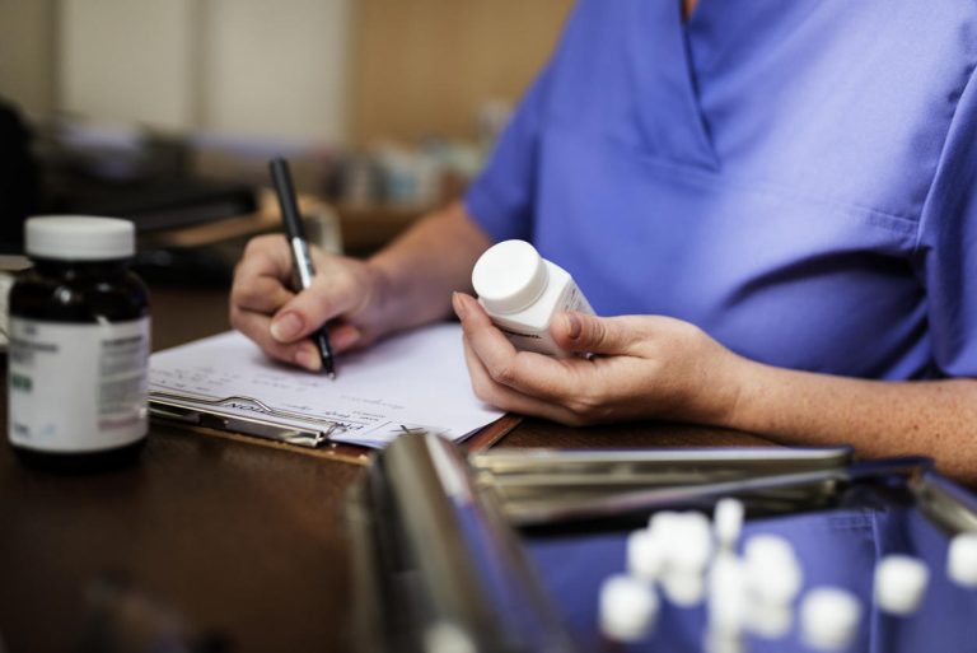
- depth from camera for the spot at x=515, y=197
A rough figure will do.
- 116 cm
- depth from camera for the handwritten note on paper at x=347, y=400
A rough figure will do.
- 82 cm
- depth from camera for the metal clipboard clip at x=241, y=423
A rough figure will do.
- 76 cm
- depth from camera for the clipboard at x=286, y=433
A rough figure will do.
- 76 cm
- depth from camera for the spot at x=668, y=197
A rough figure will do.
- 98 cm
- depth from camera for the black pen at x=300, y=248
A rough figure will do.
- 92 cm
